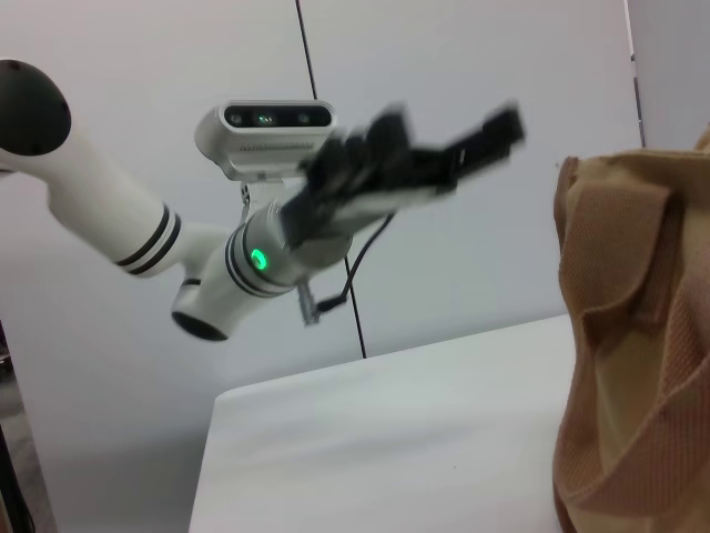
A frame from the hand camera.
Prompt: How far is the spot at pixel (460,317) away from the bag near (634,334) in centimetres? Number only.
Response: 56.6

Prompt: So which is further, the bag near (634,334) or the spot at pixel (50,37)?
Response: spot at pixel (50,37)

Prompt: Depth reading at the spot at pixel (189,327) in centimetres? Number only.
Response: 59.3

